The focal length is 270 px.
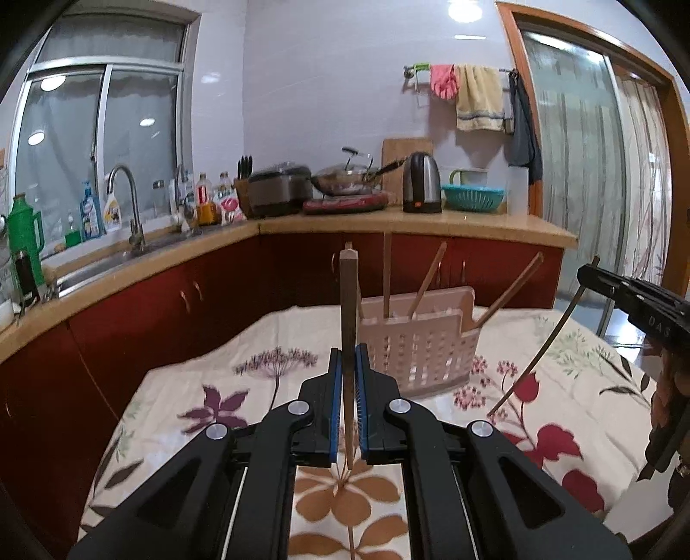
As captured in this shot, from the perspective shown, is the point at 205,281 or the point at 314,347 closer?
the point at 314,347

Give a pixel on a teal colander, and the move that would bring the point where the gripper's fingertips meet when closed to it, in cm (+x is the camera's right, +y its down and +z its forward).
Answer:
(472, 197), offset (49.3, -39.7, 78.1)

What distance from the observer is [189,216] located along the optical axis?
1096 mm

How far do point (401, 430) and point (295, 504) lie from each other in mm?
259

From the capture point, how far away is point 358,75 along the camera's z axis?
3.563ft

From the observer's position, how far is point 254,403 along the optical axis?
37.1cm

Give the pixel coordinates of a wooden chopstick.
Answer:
(347, 301)

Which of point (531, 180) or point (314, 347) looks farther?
point (531, 180)

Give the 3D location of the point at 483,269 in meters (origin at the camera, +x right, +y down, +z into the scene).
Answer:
(0.420, -0.062, 0.736)

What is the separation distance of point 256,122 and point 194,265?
123.3 centimetres

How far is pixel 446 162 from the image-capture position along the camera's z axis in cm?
112.7

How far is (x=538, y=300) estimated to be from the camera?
0.694 m

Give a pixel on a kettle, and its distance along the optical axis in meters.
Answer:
(421, 183), 0.844 meters

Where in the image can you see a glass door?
(582, 172)

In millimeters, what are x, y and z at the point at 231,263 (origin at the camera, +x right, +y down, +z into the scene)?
(-415, -94, 884)

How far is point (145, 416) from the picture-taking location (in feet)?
1.026

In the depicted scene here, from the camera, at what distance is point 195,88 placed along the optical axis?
101.9 centimetres

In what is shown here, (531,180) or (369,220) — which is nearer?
(369,220)

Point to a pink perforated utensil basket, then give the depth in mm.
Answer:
(424, 344), 328 mm

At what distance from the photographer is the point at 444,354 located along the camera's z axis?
34.2 centimetres

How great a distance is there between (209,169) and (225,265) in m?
0.854

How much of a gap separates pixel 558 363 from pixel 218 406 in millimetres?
619

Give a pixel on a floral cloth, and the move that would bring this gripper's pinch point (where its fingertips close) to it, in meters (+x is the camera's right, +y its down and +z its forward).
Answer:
(207, 379), offset (-0.259, 0.132, 0.291)
